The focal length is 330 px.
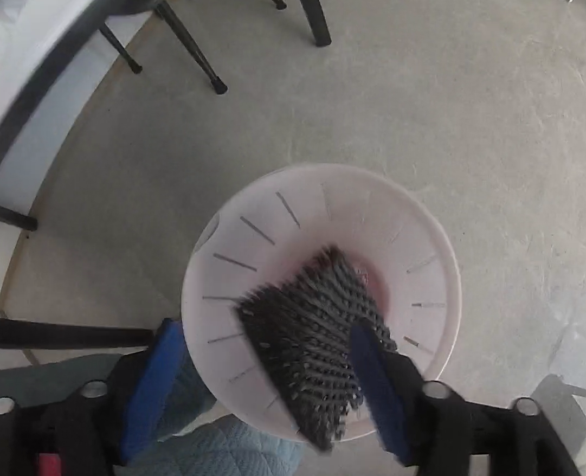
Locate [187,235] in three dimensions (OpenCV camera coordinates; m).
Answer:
(-0.296, -0.009, 0.911)

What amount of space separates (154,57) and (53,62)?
3.920 ft

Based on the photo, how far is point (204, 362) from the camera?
30.0 centimetres

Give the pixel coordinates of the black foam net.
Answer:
[311,344]

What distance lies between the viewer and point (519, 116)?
2.602ft

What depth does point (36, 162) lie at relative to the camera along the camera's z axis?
3.303 ft

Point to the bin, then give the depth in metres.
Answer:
(433,274), 0.293 metres

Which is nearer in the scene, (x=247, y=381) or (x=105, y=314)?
(x=247, y=381)

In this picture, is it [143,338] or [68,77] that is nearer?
[143,338]

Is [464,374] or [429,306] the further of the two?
[464,374]

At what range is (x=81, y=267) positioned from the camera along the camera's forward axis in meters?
0.97

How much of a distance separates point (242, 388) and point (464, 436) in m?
0.29

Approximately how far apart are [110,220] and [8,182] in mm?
511

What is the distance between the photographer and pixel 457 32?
0.87 meters

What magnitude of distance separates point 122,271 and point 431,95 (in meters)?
1.07

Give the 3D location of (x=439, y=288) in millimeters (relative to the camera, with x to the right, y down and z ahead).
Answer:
(134, 45, 281)

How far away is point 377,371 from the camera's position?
9.9 centimetres

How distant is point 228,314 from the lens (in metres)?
0.38

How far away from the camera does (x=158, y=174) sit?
38.00 inches
